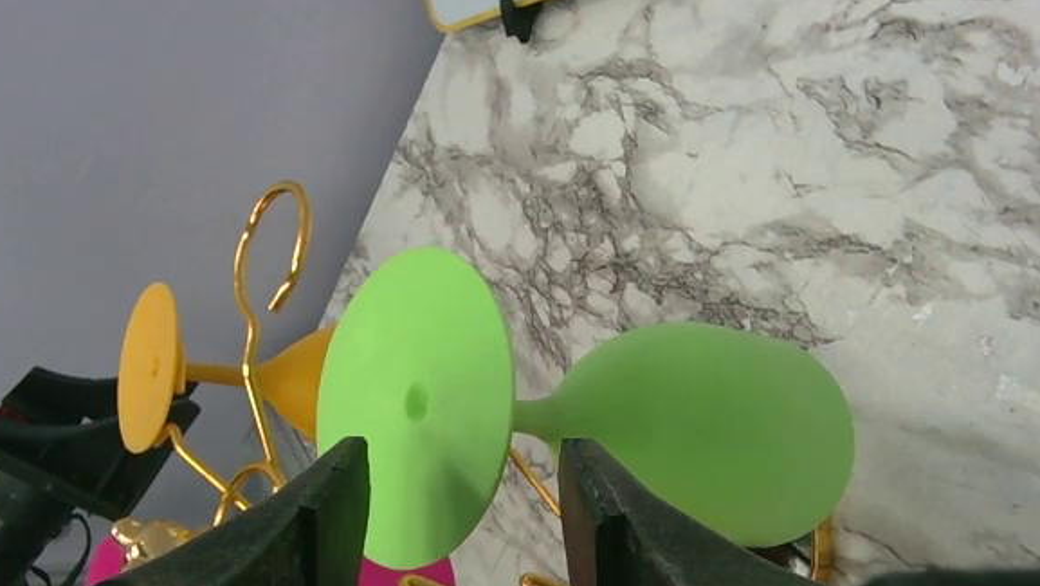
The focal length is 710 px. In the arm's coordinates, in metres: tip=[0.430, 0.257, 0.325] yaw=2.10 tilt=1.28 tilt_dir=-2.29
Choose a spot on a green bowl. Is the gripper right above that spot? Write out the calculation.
Green bowl: pixel (711, 431)
Going straight down, the gripper lands at: (470, 448)
Gap right in the image ≈ 0.005 m
Gap up in the image ≈ 0.012 m
Image right, in the arm's axes = (cos(yaw), sin(yaw)) = (cos(2.10), sin(2.10)) = (-0.505, 0.863)
Image up, in the arm's axes = (-sin(yaw), cos(yaw)) = (-0.863, -0.505)
Move = gap right · image right + gap up · image up = 0.005 · (-0.505, 0.863) + 0.012 · (-0.863, -0.505) = (-0.013, -0.002) m
Goal = tip + move = (0.430, 0.257) + (-0.013, -0.002) = (0.417, 0.255) m
Distance to move = √((-0.013)² + (-0.002)²) = 0.013 m
Lined up (within 0.02 m)? 0.013 < 0.02, so yes
